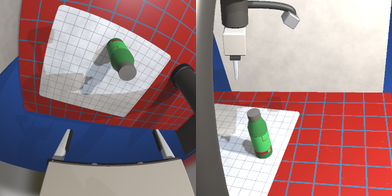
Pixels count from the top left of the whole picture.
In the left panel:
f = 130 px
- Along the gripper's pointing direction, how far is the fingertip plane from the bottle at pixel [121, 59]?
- Close to 11.4 cm.
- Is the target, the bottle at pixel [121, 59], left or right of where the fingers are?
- It's right for the bottle at pixel [121, 59].
